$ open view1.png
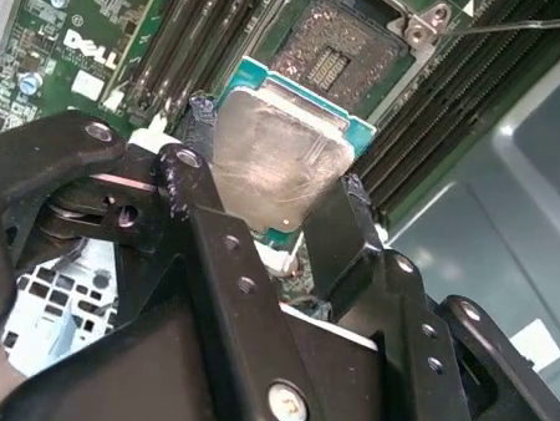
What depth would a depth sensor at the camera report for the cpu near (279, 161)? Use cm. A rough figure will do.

15 centimetres from the camera.

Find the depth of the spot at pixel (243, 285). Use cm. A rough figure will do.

Close to 8 centimetres.

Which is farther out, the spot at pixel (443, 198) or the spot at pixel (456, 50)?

The spot at pixel (443, 198) is further.

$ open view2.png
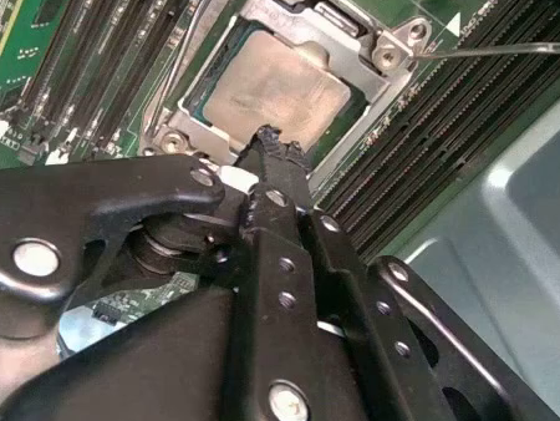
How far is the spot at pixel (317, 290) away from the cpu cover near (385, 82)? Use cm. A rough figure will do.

Around 10 centimetres.

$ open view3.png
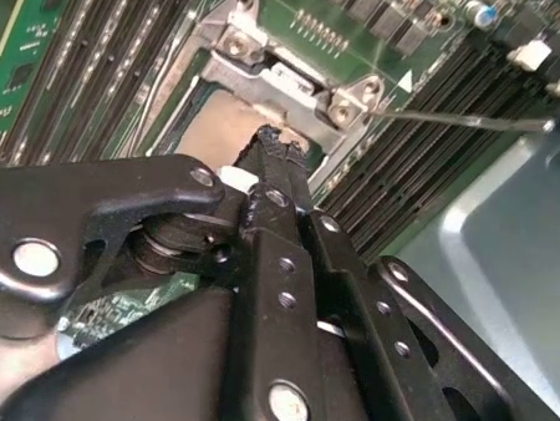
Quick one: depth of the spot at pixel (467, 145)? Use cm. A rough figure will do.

Estimated at 20 centimetres.

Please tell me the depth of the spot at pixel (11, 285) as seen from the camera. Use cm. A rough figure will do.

About 6 centimetres.

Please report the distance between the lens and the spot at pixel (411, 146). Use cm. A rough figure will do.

Depth: 20 centimetres.

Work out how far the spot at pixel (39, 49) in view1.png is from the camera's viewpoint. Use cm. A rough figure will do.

I'd say 22 centimetres.

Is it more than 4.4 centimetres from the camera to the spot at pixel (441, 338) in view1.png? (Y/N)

Y

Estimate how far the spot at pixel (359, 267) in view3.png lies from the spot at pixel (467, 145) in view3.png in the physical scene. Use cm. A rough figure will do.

Somewhere around 11 centimetres.

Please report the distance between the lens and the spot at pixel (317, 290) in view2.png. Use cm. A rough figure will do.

Roughly 11 centimetres from the viewpoint.

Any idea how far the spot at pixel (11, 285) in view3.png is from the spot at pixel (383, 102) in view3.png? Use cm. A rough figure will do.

~16 centimetres

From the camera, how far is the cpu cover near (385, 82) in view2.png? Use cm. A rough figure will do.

Its depth is about 18 centimetres.

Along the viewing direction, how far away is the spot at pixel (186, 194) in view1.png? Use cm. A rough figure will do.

That's 10 centimetres.

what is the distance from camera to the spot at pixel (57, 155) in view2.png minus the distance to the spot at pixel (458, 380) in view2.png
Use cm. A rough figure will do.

By about 7 centimetres.

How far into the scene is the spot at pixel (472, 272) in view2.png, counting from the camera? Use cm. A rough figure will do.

Close to 19 centimetres.

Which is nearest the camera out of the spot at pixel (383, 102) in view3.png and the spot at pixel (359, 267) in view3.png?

That's the spot at pixel (359, 267) in view3.png.

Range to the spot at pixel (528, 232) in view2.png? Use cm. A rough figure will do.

I'd say 18 centimetres.

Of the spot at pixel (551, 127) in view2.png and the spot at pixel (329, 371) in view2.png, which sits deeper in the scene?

The spot at pixel (551, 127) in view2.png, it's more distant.

